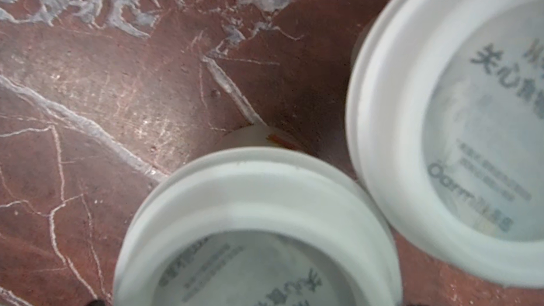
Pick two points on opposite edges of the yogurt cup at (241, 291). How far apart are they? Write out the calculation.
Real size: about 6.3 cm
Endpoints: (113, 287), (401, 297)
Size in pixels = sqrt((401 - 113)^2 + (297 - 287)^2) = 288 px
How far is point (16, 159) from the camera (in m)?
0.167
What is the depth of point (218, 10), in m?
0.151
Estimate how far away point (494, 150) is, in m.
0.089
